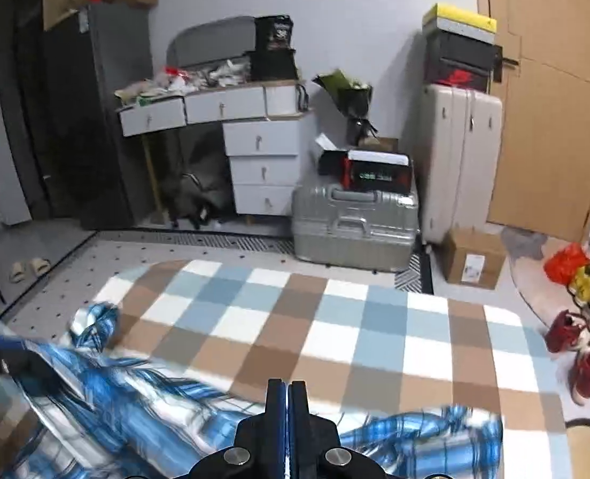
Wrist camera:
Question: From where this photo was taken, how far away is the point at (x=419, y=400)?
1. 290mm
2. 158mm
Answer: 1

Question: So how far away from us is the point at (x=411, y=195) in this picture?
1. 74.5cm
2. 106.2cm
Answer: 2

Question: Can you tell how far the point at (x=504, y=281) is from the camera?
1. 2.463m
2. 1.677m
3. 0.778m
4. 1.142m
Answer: 4

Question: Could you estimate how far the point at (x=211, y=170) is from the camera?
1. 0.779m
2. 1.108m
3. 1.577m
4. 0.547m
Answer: 3

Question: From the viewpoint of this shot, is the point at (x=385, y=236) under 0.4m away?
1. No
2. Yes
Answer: 1

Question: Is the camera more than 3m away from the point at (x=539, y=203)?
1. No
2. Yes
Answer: 1

